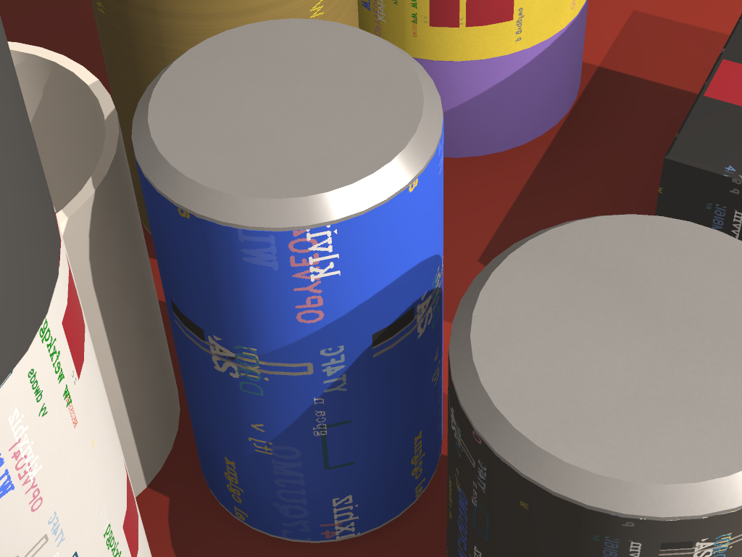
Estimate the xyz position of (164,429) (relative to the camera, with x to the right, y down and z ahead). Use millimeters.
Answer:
(-55, 40, 379)

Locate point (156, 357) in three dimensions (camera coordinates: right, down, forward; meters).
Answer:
(-0.055, 0.020, 0.364)

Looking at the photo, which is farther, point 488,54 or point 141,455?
point 488,54

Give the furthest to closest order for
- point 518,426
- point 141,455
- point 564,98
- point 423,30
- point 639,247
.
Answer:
point 564,98 > point 423,30 > point 141,455 > point 639,247 > point 518,426

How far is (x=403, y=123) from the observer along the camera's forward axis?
0.29 metres

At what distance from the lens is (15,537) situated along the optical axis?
22.4 cm

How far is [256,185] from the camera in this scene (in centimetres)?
28.0

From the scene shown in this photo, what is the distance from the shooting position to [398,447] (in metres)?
0.34

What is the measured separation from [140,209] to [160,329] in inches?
3.01

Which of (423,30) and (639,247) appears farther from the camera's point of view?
(423,30)

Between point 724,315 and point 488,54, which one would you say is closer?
point 724,315

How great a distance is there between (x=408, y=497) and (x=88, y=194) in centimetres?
11.7

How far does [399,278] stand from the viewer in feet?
0.99

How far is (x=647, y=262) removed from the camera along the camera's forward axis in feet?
0.91

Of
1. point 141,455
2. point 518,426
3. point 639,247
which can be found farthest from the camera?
point 141,455

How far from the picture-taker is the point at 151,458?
376mm

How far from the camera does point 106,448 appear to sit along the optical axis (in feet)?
0.82

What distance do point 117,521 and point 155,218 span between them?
6.8cm

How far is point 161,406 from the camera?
1.223ft

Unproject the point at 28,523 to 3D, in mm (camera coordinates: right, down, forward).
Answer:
(-55, 39, 225)

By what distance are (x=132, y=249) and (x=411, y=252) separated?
0.07m

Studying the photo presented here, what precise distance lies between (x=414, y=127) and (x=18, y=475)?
11.4 centimetres

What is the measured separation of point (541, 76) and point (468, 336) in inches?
7.88
